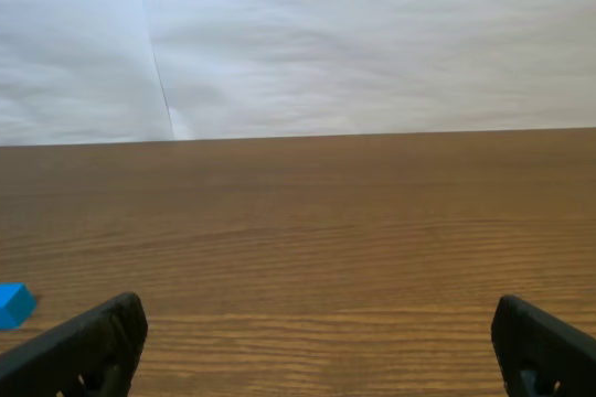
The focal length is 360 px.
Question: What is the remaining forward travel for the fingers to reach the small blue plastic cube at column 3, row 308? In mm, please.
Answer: About 142 millimeters

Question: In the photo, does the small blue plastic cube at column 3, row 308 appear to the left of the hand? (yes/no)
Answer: Yes

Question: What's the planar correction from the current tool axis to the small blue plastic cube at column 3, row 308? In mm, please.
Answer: Left 263 millimeters; down 145 millimeters

